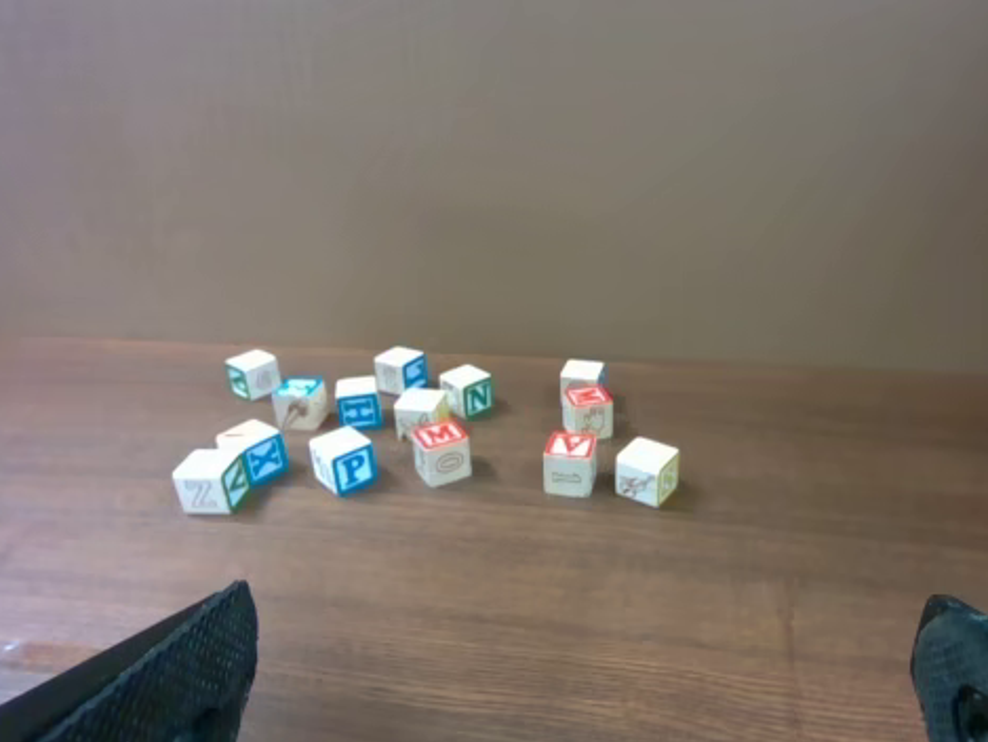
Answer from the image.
Query: is the red-faced cube seen at (439, 439) thinner than 0.05 m across
Result: Yes
Query: How much is the distance from the red-faced cube seen at (439, 439) to the pale cube seen at (571, 450)? (in m) Roughly is fine. Number only.
Result: 0.09
